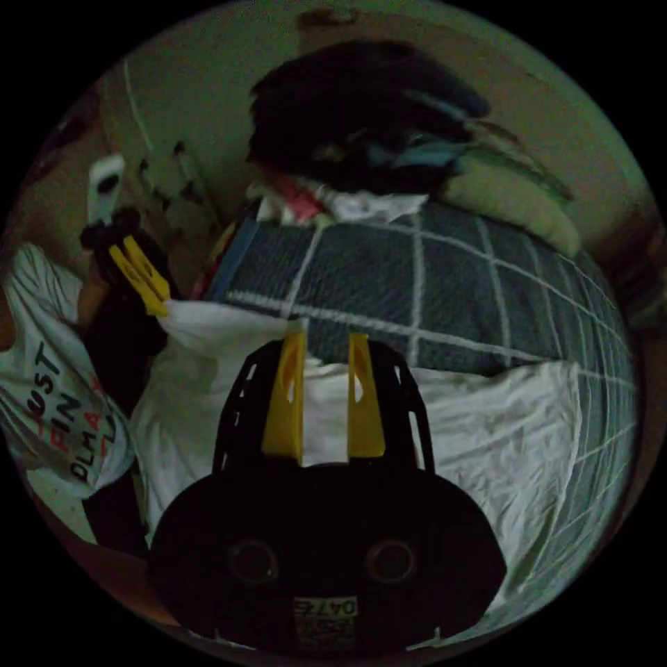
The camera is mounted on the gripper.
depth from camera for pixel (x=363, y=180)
13.2 inches.
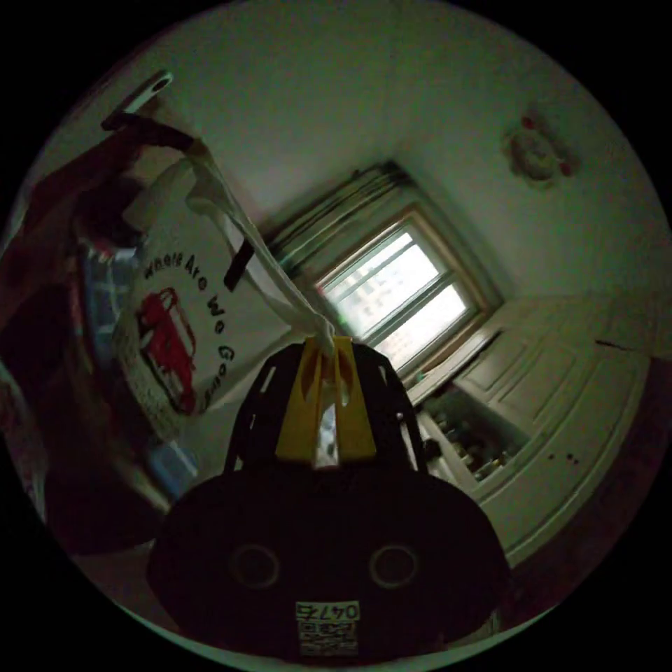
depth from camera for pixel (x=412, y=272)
87.7 inches.
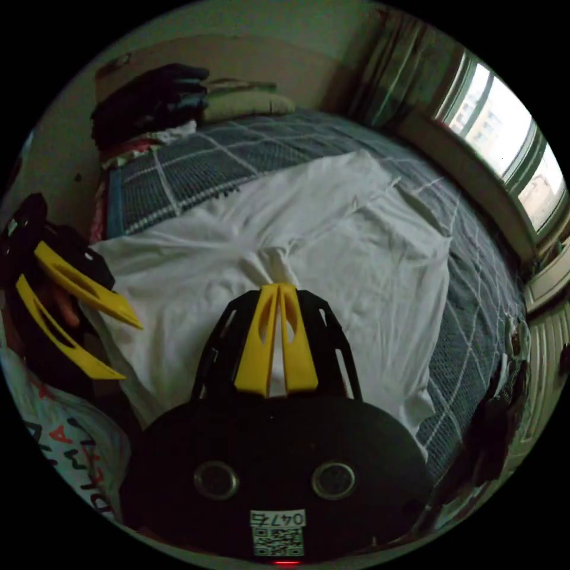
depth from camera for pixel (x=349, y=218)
12.2 inches.
